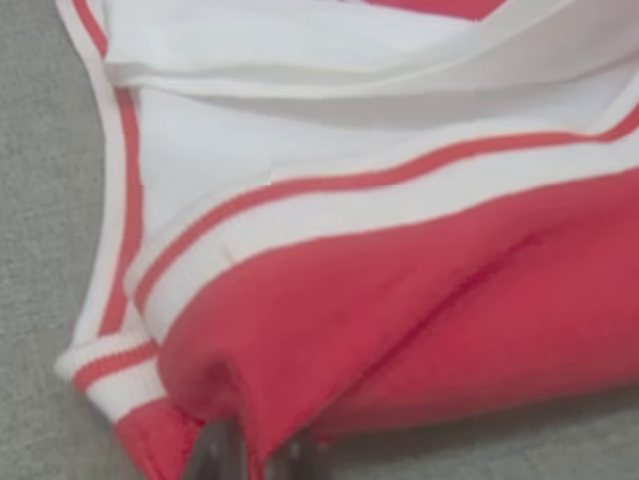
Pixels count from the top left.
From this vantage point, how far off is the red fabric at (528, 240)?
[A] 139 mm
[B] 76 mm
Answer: [A] 139 mm
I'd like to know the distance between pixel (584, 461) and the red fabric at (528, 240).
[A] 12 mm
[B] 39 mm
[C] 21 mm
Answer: [B] 39 mm
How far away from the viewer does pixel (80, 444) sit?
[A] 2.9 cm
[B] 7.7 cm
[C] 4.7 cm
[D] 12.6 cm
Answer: [D] 12.6 cm
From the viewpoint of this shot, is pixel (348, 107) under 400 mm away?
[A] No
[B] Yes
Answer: [B] Yes
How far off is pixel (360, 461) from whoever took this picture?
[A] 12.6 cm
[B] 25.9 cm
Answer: [A] 12.6 cm
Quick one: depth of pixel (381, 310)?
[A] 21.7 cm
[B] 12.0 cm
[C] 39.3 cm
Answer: [B] 12.0 cm
